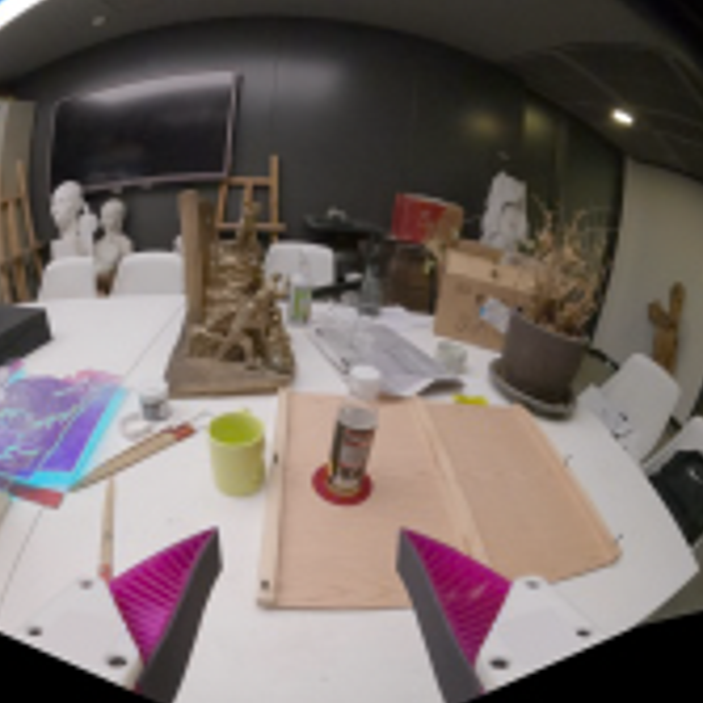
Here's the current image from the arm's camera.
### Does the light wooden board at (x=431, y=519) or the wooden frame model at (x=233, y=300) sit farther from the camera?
the wooden frame model

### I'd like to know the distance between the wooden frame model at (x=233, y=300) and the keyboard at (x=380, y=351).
40.1 cm

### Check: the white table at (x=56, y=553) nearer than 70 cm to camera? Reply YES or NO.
YES

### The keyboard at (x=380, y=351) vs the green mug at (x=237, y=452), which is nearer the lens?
the green mug

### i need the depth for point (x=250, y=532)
42.0 cm

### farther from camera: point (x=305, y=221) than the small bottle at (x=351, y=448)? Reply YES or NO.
YES

